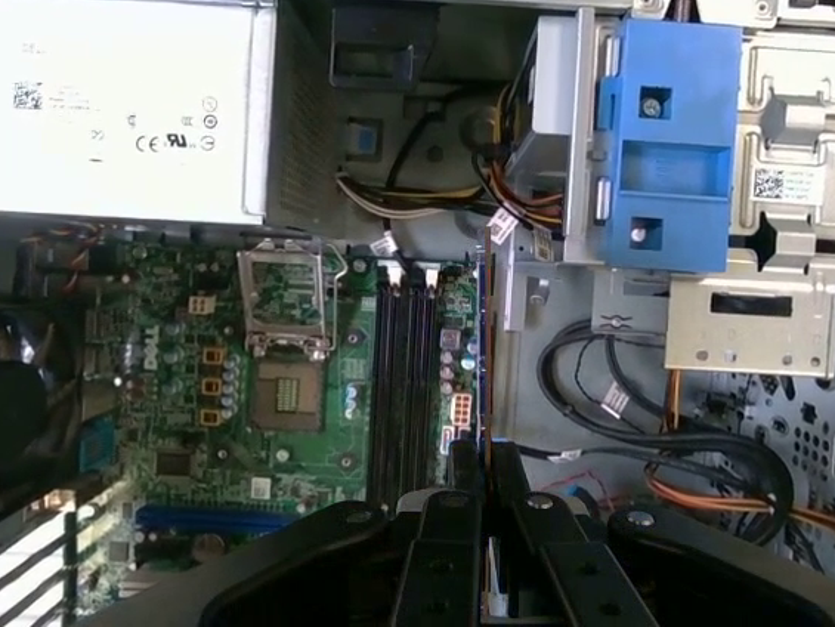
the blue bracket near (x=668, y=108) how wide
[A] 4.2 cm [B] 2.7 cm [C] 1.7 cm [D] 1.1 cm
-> [A] 4.2 cm
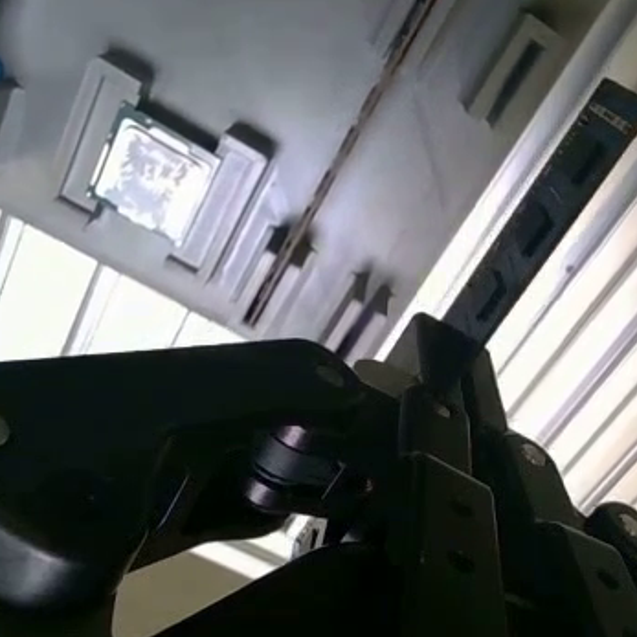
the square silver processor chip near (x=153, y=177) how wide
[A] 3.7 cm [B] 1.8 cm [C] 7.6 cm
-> [A] 3.7 cm
